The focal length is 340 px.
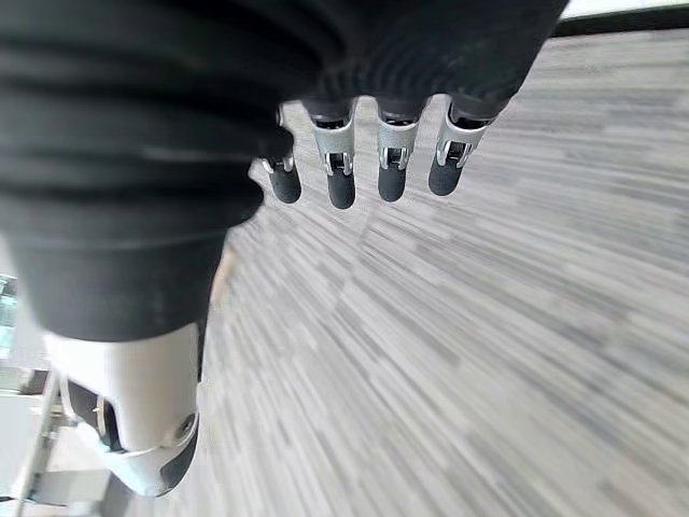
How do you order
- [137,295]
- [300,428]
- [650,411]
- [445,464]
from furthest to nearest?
[300,428] → [445,464] → [650,411] → [137,295]

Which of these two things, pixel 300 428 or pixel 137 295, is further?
pixel 300 428

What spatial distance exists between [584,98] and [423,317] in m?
0.58

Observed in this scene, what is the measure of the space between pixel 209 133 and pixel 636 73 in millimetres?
938

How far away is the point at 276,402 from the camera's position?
49.06 inches

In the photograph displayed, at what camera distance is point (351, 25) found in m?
0.05

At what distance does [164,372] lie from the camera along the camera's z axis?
63mm

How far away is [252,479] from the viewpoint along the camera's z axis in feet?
4.01

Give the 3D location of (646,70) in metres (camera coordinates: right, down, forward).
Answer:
(0.604, -0.395, 0.640)

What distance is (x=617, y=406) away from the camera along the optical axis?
0.54m

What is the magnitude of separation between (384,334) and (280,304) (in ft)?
2.06

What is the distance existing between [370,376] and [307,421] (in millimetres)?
306

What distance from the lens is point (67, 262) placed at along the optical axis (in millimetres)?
46

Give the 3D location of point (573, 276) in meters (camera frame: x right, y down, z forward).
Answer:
(0.448, 0.002, 0.633)

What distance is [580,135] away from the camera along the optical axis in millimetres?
700

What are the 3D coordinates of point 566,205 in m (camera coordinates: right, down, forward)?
(0.467, -0.140, 0.677)

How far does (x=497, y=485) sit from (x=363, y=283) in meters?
0.60

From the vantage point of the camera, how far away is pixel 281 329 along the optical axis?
1.37 metres

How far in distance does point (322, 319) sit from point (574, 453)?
0.77m

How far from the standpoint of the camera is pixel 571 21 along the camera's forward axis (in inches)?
30.93

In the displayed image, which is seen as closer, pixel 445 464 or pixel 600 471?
pixel 600 471

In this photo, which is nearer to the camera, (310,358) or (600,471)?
(600,471)

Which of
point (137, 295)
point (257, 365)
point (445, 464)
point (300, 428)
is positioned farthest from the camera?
point (257, 365)
